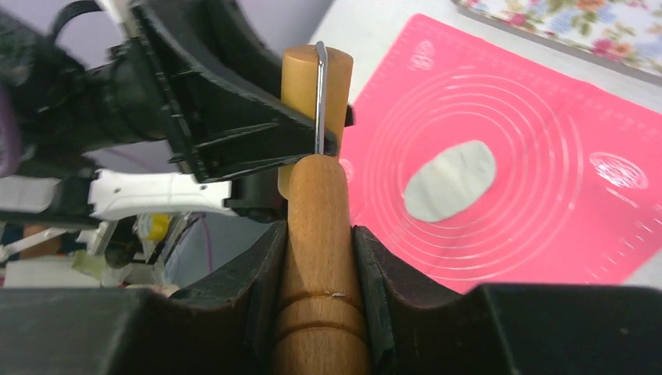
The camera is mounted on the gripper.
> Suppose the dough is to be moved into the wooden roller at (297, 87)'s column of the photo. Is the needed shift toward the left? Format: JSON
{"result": "yes"}
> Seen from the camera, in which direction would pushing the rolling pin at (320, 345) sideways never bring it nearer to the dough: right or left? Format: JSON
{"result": "left"}
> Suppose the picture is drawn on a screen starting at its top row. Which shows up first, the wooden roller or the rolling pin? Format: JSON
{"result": "the wooden roller"}
